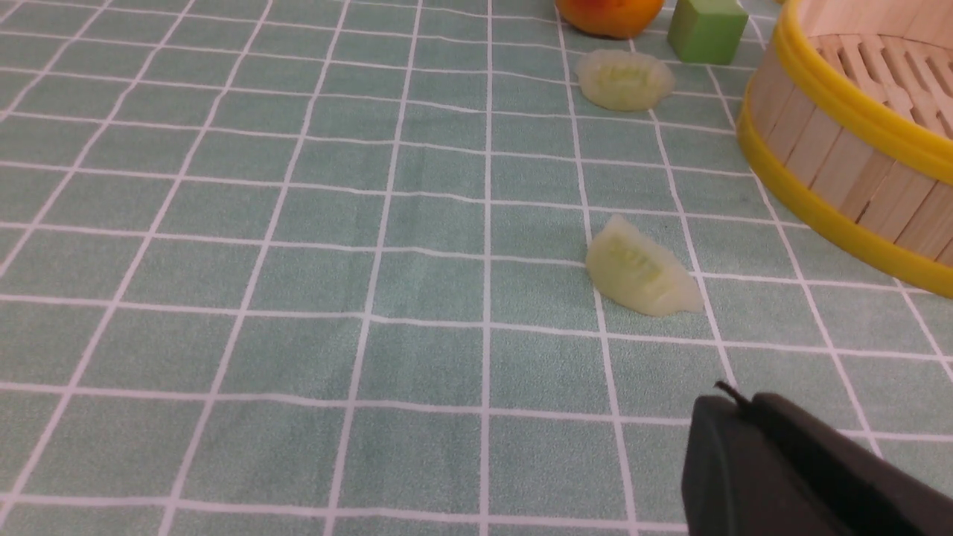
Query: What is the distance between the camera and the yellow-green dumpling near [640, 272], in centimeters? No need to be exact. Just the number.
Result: 29
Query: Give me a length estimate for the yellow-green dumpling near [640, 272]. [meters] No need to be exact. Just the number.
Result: 0.05
